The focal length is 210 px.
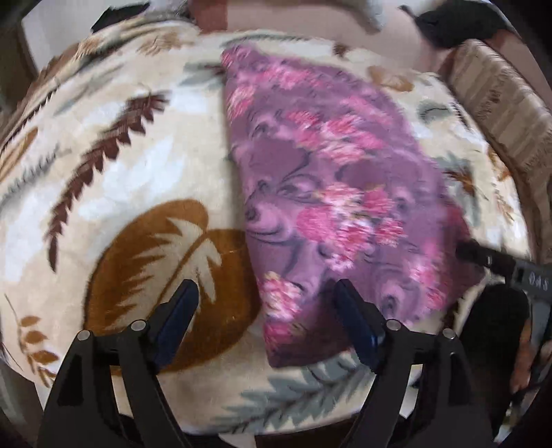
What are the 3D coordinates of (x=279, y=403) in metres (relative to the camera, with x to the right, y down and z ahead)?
(0.009, 0.121, 0.106)

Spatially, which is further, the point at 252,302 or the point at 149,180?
the point at 149,180

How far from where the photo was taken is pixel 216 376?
104 millimetres

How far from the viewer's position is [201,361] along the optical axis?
10.5cm

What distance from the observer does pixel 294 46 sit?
306 millimetres

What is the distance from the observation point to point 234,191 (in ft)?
0.50

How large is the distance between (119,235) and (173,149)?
8.6 cm

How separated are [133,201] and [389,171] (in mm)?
190

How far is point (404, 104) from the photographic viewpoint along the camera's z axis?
0.27 m

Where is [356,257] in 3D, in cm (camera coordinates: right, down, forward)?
(5.0, 1.8, 10.9)

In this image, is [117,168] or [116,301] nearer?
[116,301]

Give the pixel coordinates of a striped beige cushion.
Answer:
(507,113)

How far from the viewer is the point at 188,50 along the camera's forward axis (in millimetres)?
263

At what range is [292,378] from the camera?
110 mm

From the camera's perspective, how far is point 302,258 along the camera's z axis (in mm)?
104

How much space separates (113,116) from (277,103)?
0.597 feet

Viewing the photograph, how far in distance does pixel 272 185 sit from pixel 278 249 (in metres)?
0.04

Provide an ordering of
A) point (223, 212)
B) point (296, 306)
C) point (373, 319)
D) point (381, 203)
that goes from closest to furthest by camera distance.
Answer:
point (373, 319) → point (296, 306) → point (381, 203) → point (223, 212)
